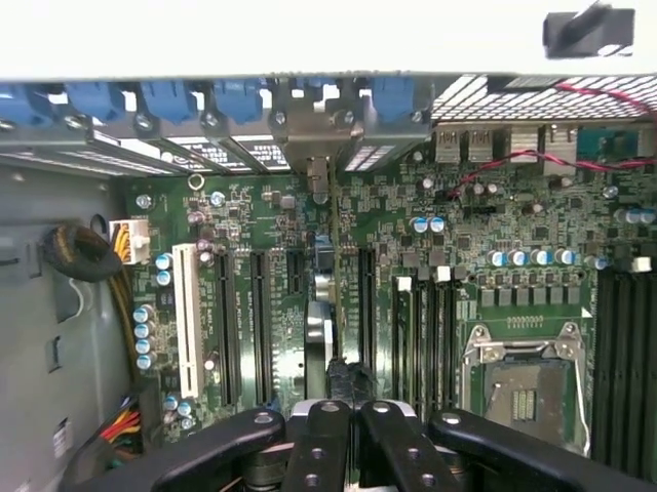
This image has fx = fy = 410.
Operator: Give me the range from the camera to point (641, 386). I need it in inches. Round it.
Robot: 10 inches.
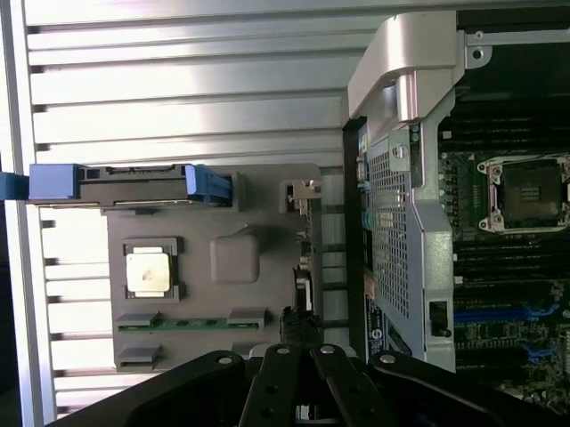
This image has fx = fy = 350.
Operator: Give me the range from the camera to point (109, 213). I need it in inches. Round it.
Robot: 13 inches.
